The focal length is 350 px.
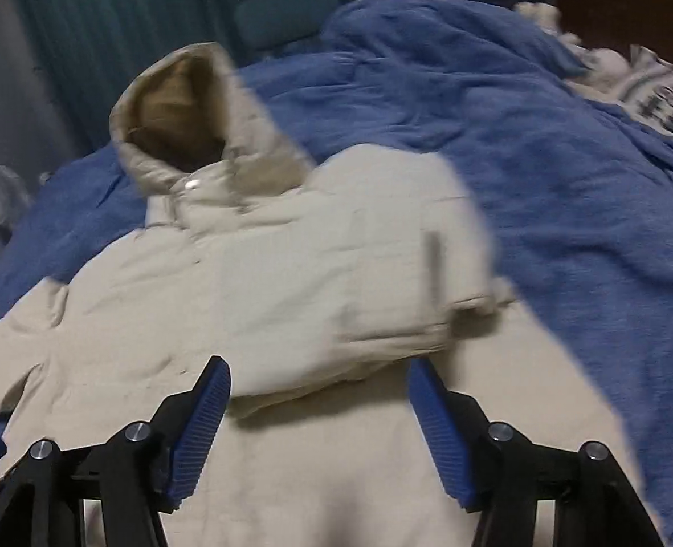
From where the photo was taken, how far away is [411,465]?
0.597ft

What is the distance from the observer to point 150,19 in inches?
60.30

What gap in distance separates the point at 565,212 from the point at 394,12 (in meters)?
0.63

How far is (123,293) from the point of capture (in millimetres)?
384

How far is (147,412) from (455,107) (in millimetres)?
618

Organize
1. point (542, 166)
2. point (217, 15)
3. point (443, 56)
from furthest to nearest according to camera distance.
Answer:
point (217, 15) → point (443, 56) → point (542, 166)

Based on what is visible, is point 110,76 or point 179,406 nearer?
point 179,406

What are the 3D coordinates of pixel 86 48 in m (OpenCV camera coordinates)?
(-1.598, -1.480, 1.495)

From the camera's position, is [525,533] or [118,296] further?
[118,296]

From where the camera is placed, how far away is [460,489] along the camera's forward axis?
70mm

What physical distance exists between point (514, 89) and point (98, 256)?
729 mm

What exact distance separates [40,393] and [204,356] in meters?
0.23

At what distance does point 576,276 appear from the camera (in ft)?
0.84

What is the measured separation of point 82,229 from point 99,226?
44 millimetres

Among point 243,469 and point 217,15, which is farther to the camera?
point 217,15

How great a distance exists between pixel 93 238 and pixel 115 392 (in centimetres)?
35.6

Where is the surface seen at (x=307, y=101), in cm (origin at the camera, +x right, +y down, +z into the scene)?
(-5.7, -35.4, 66.3)

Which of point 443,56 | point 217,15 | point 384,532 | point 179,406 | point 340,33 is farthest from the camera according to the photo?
point 217,15

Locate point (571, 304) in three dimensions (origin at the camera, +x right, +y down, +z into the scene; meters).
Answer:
(0.195, 0.025, 0.243)

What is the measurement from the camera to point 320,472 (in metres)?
0.19

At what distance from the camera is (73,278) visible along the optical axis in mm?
459

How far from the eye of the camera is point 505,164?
15.86 inches

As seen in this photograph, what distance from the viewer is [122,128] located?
44.6 centimetres
